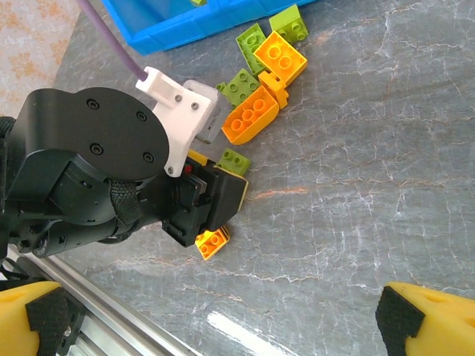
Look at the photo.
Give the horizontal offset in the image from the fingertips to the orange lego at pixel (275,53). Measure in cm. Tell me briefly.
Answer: Roughly 5.7 cm right.
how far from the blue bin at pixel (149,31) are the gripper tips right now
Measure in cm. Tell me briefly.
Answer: Roughly 40.3 cm.
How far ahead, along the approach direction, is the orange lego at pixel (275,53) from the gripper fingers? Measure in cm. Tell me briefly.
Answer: It's 28.4 cm.
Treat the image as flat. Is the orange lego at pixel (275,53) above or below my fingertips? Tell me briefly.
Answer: The orange lego at pixel (275,53) appears above the fingertips in the image.
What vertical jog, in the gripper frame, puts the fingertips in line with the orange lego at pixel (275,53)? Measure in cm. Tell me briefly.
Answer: Looks like 4.6 cm up.
